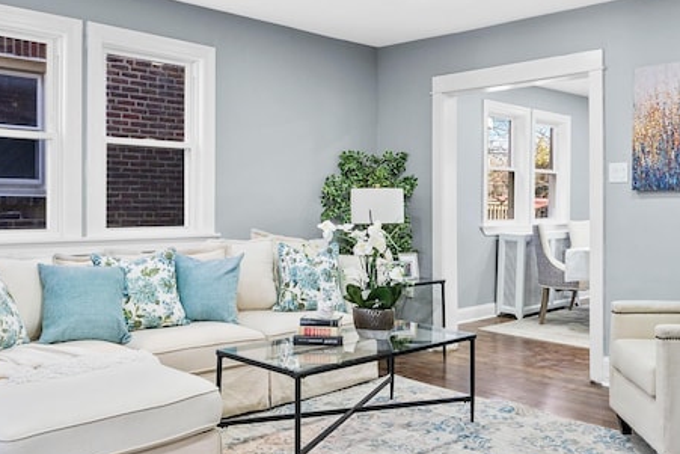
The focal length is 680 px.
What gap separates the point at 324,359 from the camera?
2.99m

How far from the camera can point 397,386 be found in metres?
4.28

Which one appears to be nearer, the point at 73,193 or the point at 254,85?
the point at 73,193

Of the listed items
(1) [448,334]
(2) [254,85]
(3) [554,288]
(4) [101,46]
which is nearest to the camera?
(1) [448,334]

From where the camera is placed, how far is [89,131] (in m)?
4.19

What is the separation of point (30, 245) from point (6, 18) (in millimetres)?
1269

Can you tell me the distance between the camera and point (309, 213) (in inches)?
213

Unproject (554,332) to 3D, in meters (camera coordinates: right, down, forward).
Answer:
(1.88, 0.93, 5.98)

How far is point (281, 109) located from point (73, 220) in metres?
1.75

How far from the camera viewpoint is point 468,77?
515 cm

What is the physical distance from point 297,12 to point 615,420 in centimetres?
329

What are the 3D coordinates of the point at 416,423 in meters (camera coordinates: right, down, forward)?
(0.40, 1.01, 3.58)

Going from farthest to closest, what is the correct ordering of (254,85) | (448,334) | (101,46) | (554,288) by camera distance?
(554,288)
(254,85)
(101,46)
(448,334)

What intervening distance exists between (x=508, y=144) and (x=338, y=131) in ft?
8.05

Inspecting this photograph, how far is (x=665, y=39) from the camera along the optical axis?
4094mm

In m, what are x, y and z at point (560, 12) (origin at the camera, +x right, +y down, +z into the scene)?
(1.51, -1.47, 4.58)

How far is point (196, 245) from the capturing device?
4418 mm

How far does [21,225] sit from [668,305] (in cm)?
362

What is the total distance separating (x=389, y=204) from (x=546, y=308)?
234 centimetres

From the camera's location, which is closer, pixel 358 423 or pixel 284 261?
pixel 358 423

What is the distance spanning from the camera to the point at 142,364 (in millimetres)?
2913

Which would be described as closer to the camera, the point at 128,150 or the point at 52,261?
the point at 52,261

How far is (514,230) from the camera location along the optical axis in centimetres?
706
